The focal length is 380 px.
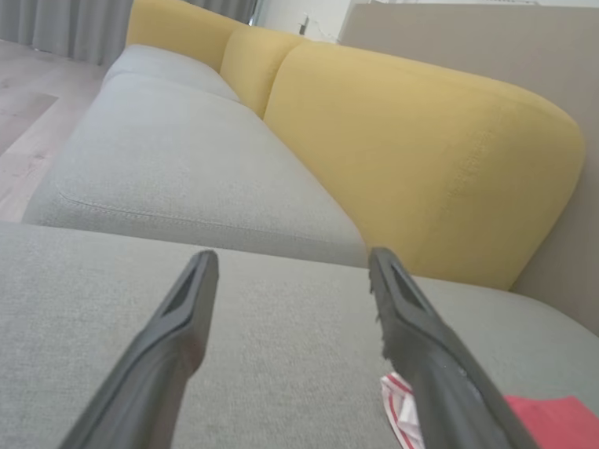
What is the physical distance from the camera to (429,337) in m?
0.076

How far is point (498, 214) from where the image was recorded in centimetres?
68.8

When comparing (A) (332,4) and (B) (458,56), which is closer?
(B) (458,56)

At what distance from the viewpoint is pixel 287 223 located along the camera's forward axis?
654 millimetres

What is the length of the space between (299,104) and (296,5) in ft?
4.952

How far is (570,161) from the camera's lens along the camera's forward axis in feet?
2.285

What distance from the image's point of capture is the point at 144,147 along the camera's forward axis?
2.259 feet

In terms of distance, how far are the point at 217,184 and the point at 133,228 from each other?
17.1 centimetres

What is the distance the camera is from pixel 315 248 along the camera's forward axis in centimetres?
65.9

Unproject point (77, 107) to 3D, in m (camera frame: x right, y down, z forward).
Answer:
(-1.145, -0.603, 1.944)

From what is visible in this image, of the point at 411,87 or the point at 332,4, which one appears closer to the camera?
the point at 411,87

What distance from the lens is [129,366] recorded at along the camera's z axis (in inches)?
2.72

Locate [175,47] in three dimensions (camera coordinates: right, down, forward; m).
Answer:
(-0.828, -1.185, 2.547)

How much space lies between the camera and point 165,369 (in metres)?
0.071

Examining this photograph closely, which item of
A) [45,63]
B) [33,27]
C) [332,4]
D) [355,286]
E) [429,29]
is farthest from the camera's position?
[33,27]

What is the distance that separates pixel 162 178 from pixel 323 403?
45.2 cm

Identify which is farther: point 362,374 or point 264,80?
point 264,80

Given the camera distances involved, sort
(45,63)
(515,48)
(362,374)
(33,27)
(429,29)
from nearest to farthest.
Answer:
1. (362,374)
2. (515,48)
3. (429,29)
4. (45,63)
5. (33,27)

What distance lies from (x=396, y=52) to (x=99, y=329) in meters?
1.428

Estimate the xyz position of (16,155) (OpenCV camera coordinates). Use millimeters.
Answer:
(-965, -237, 1269)

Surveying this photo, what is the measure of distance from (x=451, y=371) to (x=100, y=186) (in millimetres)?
577

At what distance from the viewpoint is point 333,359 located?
31.7 centimetres

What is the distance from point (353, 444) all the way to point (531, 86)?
946 millimetres
